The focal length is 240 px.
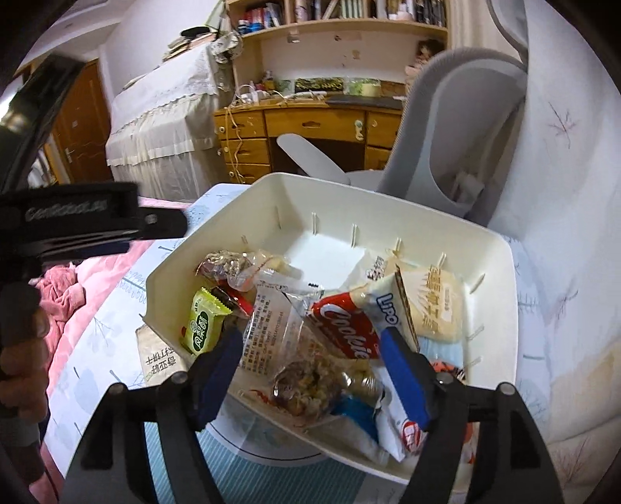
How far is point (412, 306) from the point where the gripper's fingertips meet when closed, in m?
0.101

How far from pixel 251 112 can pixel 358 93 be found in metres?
0.534

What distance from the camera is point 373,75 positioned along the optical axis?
983mm

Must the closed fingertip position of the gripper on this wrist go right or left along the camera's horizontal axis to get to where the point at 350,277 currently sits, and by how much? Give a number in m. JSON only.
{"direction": "right", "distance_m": 0.034}

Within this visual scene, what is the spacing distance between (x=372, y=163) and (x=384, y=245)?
78.8 centimetres

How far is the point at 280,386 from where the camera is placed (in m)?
0.137

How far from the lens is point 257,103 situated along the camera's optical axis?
975 mm

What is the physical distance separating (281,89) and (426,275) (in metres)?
1.578

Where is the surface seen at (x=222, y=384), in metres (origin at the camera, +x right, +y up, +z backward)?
(-0.034, -0.045, -0.079)

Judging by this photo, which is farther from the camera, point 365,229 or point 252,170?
point 252,170

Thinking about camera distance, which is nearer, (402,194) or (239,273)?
(239,273)

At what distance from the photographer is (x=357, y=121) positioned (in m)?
0.812

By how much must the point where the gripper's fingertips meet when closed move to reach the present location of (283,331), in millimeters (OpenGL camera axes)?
(-24, -15, -57)

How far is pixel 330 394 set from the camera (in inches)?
5.47

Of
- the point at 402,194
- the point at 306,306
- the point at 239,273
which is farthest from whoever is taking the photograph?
the point at 402,194

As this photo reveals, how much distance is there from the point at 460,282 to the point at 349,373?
19.1 cm

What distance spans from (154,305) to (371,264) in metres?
0.212

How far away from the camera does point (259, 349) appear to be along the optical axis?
184 millimetres

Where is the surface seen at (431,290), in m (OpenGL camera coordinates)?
(0.114, -0.022, -0.207)

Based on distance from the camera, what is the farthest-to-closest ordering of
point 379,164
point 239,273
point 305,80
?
point 305,80
point 379,164
point 239,273

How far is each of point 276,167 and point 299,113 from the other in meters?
0.363

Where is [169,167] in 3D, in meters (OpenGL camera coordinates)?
(-0.927, 0.655, -1.258)

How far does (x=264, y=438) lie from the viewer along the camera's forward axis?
164 mm

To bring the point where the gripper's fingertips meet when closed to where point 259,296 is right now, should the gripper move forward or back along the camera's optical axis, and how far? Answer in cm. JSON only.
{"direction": "forward", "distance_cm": 7.5}

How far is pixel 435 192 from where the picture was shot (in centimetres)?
39.8

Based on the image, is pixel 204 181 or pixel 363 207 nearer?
pixel 363 207

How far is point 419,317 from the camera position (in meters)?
0.178
